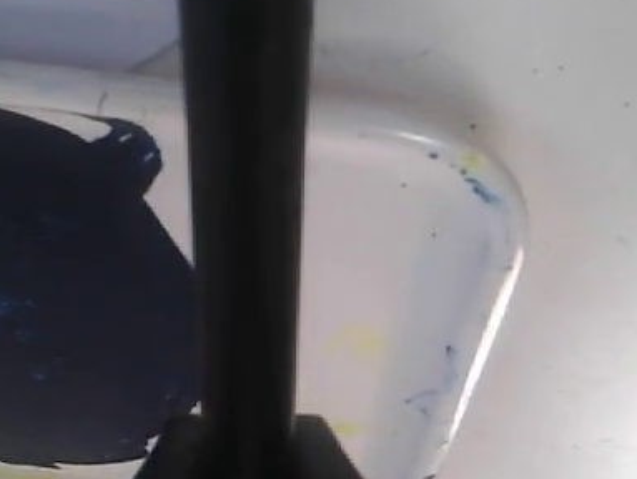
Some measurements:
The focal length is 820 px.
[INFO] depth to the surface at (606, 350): 18.3 cm
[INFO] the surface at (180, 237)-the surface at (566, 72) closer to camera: the surface at (566, 72)
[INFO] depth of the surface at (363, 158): 14.7 cm
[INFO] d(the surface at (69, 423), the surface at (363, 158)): 13.7 cm
